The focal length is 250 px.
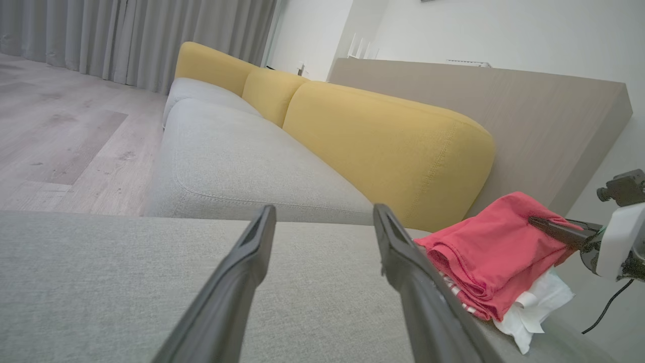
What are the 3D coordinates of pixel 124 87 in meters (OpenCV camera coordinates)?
(-2.083, -1.102, 2.517)

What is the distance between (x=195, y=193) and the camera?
1.492 ft

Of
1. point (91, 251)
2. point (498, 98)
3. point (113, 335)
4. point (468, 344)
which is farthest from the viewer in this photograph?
point (498, 98)

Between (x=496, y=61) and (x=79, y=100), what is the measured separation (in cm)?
261.5

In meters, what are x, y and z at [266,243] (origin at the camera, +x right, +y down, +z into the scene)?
(-0.020, 0.018, 0.088)

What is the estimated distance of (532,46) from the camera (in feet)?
3.178

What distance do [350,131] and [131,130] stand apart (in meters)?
1.430

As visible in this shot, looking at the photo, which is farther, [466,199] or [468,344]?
[466,199]

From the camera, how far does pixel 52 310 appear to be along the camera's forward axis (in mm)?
147

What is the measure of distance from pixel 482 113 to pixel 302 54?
1795mm

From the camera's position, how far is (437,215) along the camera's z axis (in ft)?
2.481

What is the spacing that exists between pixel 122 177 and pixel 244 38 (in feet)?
9.109

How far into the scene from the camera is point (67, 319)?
0.479 ft

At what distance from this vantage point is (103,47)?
8.161 feet

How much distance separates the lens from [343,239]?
39.3 centimetres

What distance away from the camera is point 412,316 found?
2.66 inches

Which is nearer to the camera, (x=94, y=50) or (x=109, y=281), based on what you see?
(x=109, y=281)

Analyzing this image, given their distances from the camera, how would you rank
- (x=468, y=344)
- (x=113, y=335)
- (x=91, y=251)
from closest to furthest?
1. (x=468, y=344)
2. (x=113, y=335)
3. (x=91, y=251)

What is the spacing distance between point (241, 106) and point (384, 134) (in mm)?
1125

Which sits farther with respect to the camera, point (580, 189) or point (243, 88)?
point (243, 88)

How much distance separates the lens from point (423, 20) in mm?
1463

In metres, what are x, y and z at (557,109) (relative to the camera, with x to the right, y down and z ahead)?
(0.678, -0.238, 0.680)

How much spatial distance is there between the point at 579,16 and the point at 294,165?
1.195 metres
